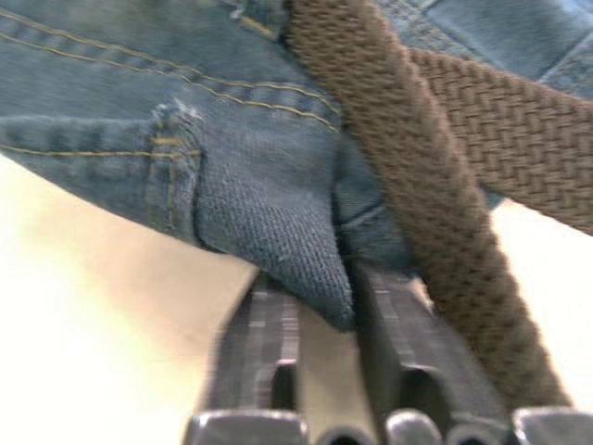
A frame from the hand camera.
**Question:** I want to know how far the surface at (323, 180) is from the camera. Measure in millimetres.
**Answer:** Close to 87mm.

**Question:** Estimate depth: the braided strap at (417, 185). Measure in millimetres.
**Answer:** Roughly 82mm from the viewpoint.

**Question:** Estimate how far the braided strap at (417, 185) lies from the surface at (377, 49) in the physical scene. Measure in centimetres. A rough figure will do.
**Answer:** About 4cm, straight-line.

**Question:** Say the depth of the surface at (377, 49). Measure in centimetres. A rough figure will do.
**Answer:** 9cm from the camera.

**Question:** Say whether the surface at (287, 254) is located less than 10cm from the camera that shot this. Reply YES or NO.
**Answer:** YES.

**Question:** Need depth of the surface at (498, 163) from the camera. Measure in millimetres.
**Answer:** Somewhere near 94mm.

